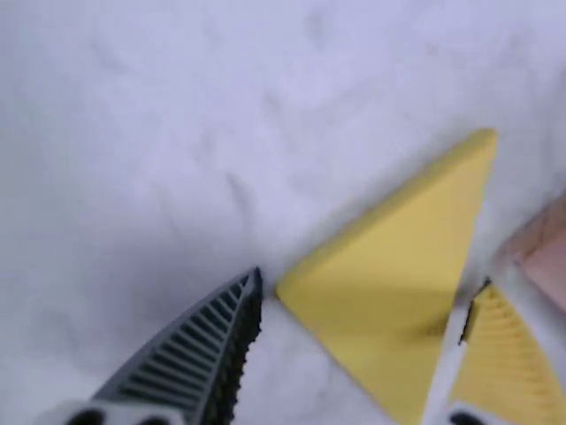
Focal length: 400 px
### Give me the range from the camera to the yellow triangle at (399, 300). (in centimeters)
11.1 centimeters.

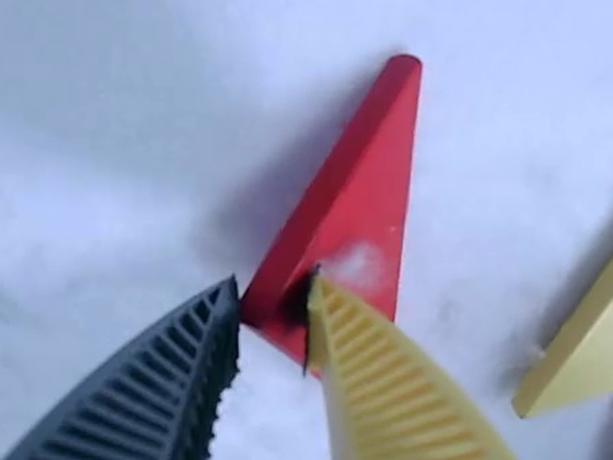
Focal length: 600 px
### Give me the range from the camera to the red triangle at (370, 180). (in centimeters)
12.3 centimeters.

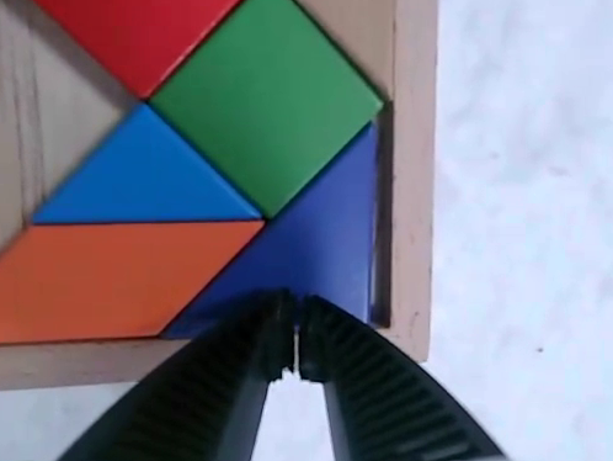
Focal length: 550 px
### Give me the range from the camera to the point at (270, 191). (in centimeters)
11.7 centimeters.

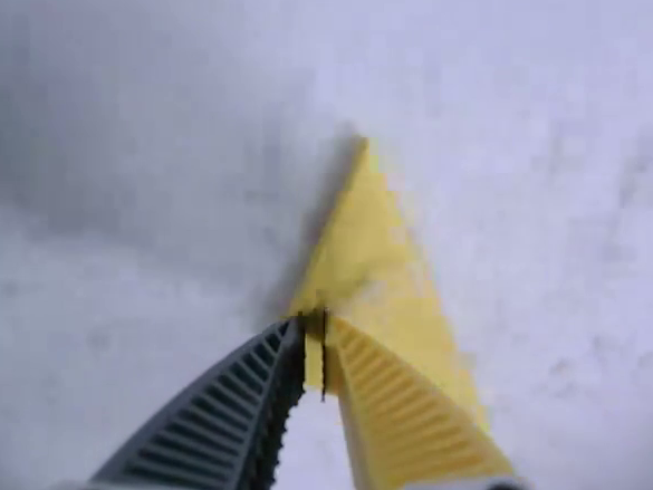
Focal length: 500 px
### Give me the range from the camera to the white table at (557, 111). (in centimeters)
10.2 centimeters.

